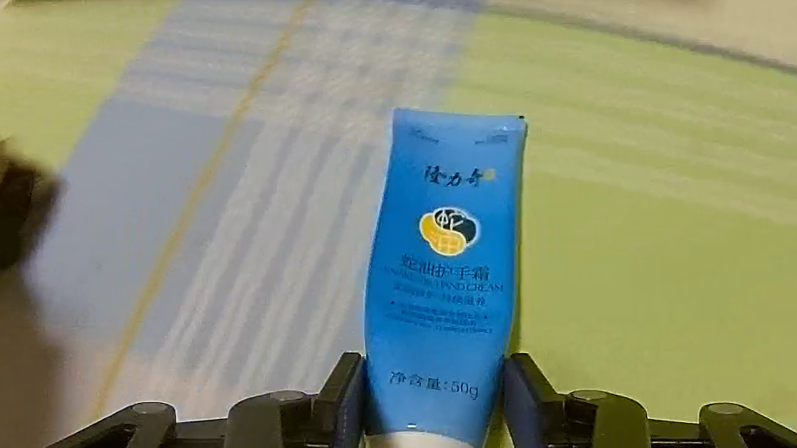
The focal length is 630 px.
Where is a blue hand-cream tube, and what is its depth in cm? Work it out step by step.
Pixel: (445, 278)
Opposite edges: (363, 319), (512, 329)
Apparent span = √((512 - 363)² + (329 - 319)²) = 149 px
Real span ≈ 3.7 cm
Depth = focal length × real span / apparent span = 630 × 3.7 / 149 = 15.6 cm
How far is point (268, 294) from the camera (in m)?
0.196
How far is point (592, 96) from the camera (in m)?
0.226
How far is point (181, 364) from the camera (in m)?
0.185
